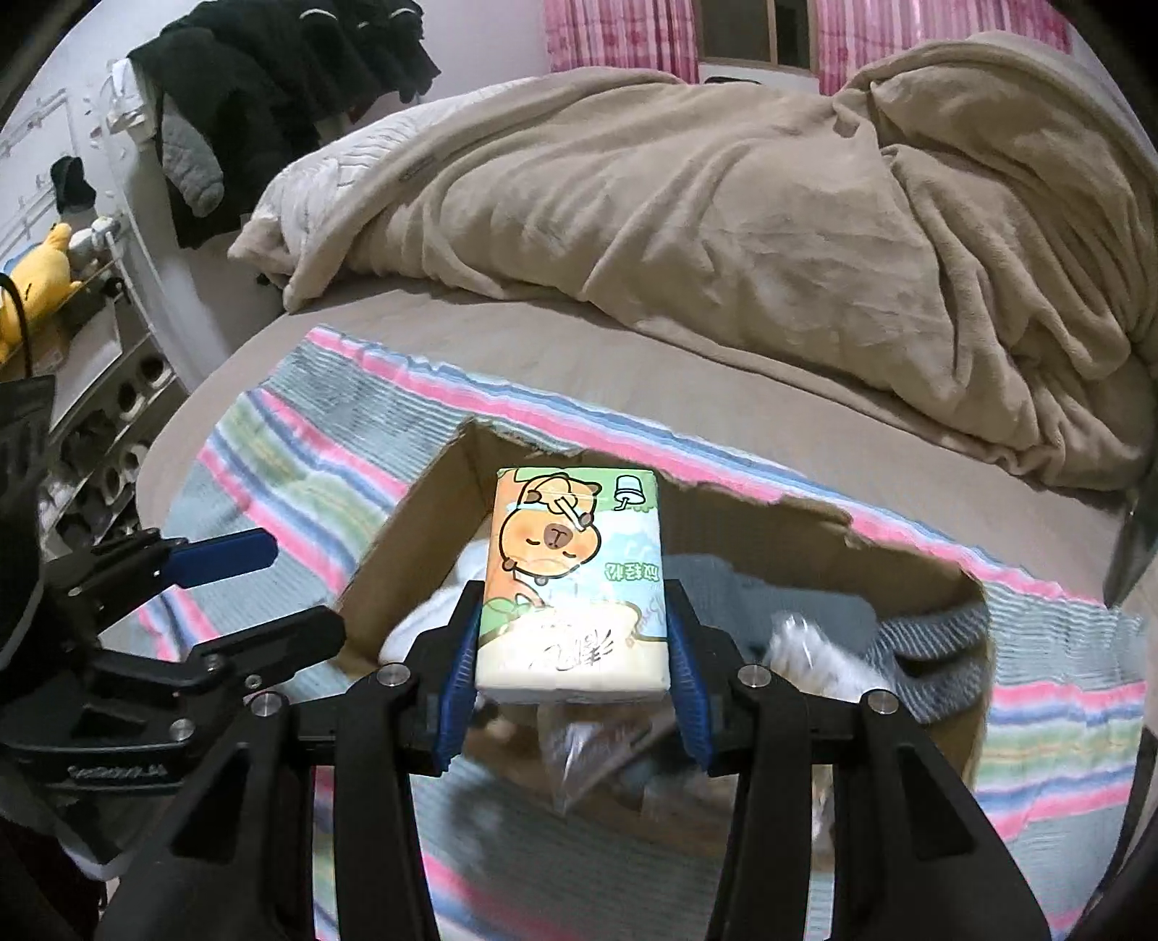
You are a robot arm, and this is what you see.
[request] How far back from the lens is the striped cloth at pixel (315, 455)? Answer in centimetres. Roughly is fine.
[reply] 33
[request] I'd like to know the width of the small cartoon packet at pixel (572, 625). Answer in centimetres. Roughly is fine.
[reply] 4
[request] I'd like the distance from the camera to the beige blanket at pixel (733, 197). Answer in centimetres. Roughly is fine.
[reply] 29
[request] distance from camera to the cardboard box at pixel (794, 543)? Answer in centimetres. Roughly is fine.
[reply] 16
